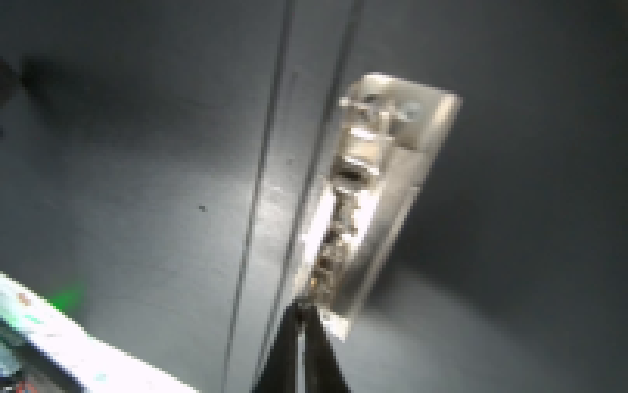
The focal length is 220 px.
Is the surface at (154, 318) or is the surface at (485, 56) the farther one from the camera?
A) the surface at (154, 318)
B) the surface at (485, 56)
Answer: A
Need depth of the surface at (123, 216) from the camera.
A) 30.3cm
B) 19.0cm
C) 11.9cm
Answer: C
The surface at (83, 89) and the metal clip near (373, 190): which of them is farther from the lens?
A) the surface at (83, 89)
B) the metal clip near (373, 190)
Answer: A
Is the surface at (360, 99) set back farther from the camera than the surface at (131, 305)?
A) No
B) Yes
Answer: A
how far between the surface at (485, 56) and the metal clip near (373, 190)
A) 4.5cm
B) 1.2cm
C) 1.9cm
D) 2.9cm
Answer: A
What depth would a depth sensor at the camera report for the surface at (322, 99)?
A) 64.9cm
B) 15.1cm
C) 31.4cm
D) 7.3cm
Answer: D
